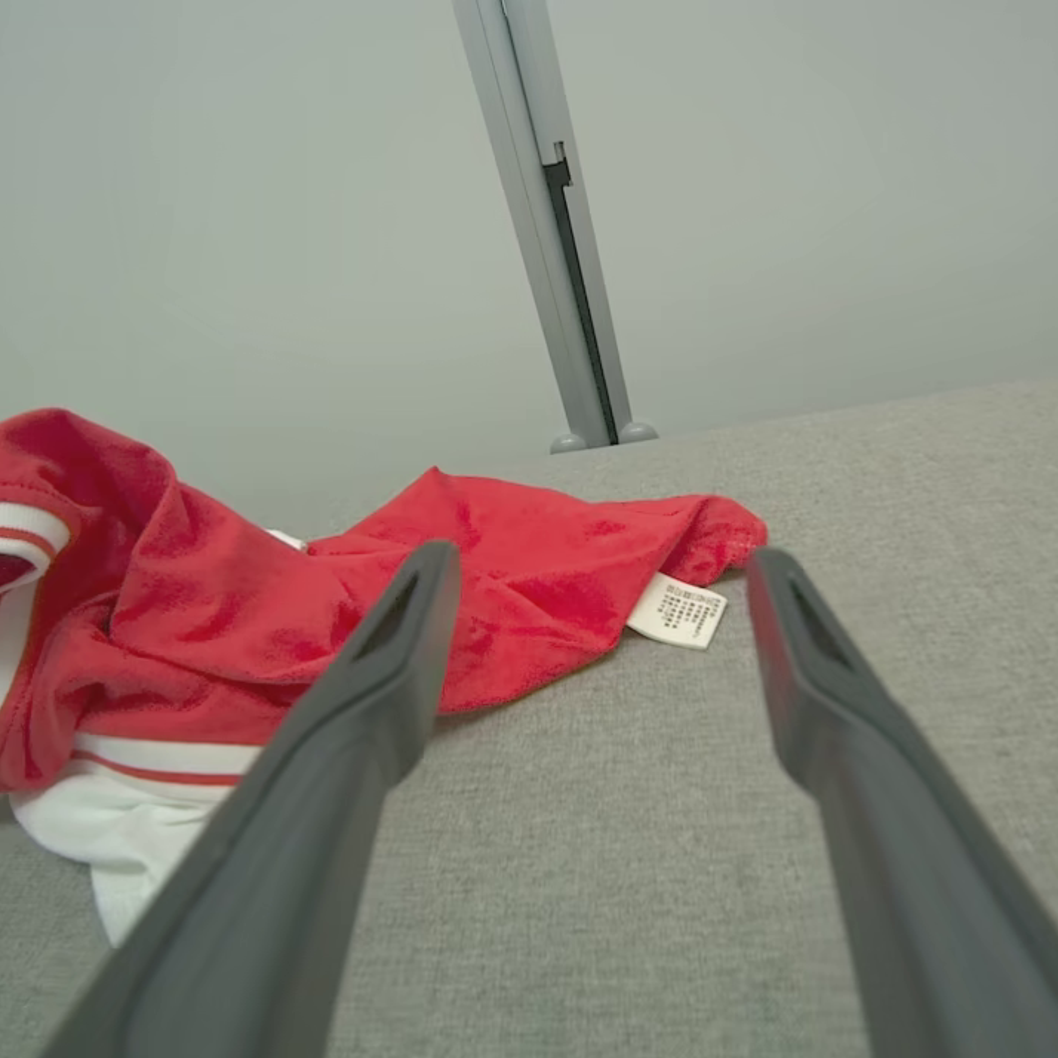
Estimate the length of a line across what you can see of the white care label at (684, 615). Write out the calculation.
True size ≈ 2.8 cm
Edge pixels: (639, 600), (715, 626)
Size in pixels = √((715 - 639)² + (626 - 600)²) = 80 px
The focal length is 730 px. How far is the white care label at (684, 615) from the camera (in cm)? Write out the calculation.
Distance = focal length × true size / size in pixels = 730 × 2.8 / 80 = 25.5 cm
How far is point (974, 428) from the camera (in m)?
0.35
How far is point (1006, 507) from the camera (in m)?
0.29
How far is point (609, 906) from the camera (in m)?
0.18
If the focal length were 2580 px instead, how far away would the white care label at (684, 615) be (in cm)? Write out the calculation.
Distance = focal length × true size / size in pixels = 2580 × 2.8 / 80 = 90.3 cm
